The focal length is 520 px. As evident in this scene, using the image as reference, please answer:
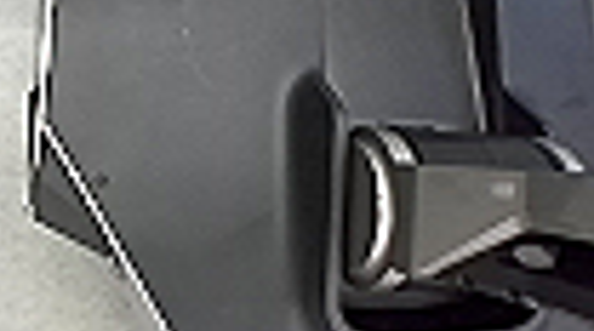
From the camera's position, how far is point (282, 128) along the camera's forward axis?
0.433m

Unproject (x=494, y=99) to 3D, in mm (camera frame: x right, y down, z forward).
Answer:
(197, -67, 539)

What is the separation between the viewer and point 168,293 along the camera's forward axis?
391 mm

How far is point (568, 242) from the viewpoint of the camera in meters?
0.329

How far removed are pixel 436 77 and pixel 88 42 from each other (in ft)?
1.116

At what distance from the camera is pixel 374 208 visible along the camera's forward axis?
0.386 metres

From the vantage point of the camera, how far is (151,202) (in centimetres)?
39.3

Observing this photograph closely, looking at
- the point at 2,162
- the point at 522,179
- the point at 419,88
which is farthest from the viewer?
the point at 2,162

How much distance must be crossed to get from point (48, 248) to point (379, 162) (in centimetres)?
50.2

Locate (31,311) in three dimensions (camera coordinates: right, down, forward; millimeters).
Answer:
(-356, 195, 674)

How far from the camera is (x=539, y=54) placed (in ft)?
1.812

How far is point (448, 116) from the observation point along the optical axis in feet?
1.769

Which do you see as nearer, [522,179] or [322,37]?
[522,179]

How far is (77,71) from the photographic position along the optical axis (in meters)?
0.384

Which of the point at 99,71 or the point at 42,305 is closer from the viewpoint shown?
the point at 99,71

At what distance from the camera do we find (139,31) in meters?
0.402

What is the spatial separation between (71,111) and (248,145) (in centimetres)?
14.0

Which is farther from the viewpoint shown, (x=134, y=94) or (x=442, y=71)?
(x=442, y=71)

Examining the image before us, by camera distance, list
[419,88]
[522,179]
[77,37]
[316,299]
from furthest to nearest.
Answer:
[419,88] > [316,299] > [77,37] > [522,179]

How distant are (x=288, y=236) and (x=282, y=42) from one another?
0.165m

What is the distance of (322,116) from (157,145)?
0.140 metres

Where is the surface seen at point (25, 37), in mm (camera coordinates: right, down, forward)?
(-356, -169, 645)

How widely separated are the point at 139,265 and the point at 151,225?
3.1 cm
